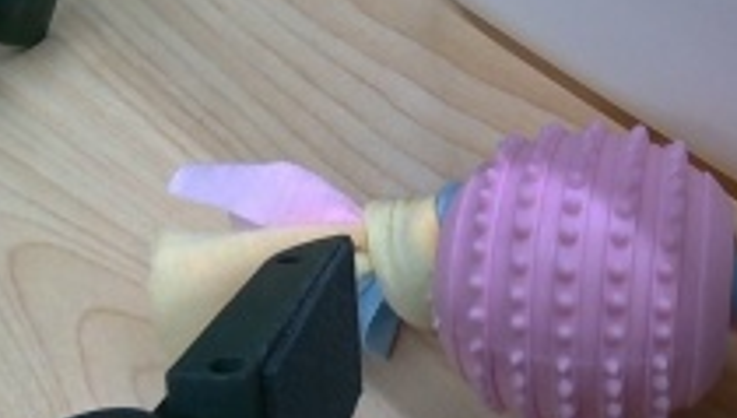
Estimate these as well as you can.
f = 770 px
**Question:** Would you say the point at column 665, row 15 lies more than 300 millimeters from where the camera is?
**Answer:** no

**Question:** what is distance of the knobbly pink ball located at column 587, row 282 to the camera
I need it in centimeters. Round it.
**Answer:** 12 centimeters

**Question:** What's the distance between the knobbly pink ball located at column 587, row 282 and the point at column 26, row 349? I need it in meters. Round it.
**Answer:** 0.13 meters

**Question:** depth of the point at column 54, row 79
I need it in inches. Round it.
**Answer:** 9 inches

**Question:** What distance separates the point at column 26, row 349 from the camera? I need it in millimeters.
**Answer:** 189 millimeters

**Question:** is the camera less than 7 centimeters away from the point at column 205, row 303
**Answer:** no

